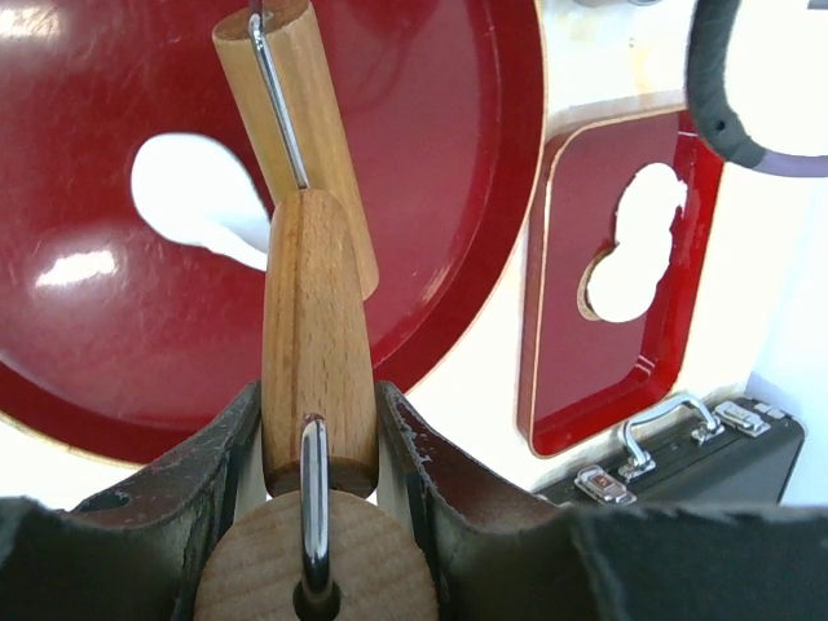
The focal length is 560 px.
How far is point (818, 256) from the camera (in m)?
0.496
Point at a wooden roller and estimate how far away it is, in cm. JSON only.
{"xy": [316, 361], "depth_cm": 12.5}
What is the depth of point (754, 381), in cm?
57.1
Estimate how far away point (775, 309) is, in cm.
53.6
